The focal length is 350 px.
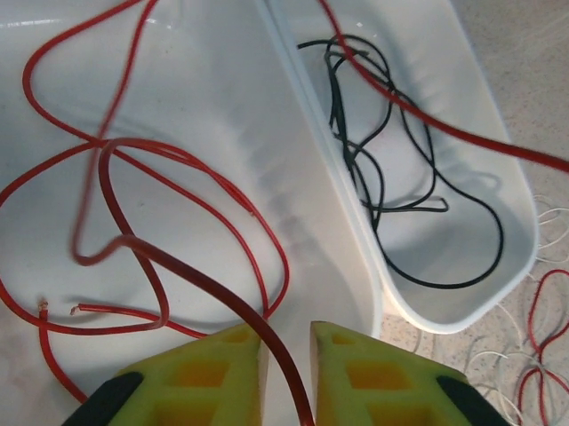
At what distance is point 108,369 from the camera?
166mm

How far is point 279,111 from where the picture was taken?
0.182m

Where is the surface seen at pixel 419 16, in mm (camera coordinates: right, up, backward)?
(106, 154, -269)

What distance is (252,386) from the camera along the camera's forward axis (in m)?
0.065

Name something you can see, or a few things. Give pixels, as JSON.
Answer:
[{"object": "thin black cable", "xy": [442, 287]}]

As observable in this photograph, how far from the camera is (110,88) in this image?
19.1 centimetres

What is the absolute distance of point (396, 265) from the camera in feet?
0.841

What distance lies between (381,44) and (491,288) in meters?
0.211

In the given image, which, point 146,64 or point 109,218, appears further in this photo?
point 146,64

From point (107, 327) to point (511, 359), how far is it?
0.325 m

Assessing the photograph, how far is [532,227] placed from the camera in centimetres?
24.6

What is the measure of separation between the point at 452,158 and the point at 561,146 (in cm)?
24.3

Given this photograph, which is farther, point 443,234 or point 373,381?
point 443,234

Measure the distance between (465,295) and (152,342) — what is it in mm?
185

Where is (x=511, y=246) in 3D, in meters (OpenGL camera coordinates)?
(0.164, -0.024, -0.248)

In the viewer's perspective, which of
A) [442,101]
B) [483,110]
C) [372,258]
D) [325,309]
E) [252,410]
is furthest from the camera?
[442,101]

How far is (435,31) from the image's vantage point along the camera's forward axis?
0.266 m

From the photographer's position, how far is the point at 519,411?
0.292 meters
